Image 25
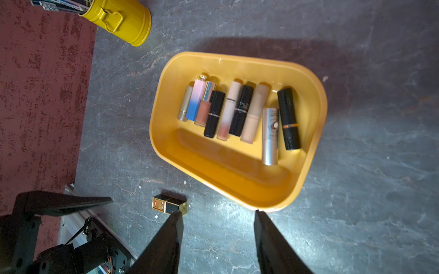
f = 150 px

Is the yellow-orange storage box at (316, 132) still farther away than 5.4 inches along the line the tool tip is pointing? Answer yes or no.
No
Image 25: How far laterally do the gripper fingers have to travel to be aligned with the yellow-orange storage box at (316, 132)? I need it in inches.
Right 3.9 inches
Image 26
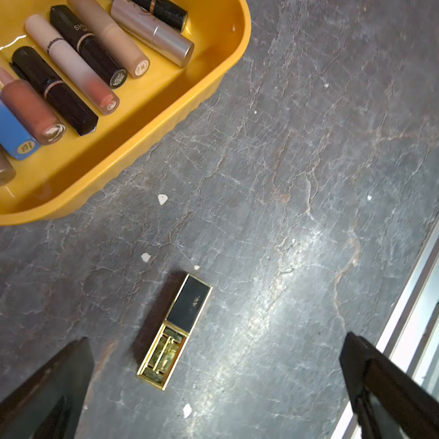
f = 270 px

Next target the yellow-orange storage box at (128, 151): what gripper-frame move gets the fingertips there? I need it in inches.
Left 2.2 inches, up 1.5 inches and forward 4.0 inches
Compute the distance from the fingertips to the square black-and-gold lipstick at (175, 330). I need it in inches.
~4.4 inches
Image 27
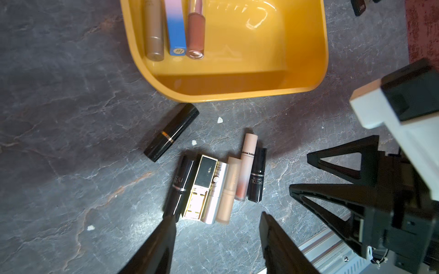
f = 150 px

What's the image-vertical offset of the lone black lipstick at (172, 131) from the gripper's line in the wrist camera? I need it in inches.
Up 0.4 inches
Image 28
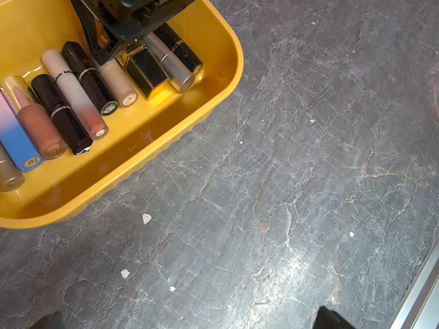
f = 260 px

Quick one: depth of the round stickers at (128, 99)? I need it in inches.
~10.2 inches
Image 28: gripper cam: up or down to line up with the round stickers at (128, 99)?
Up
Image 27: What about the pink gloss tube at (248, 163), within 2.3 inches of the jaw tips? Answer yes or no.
No
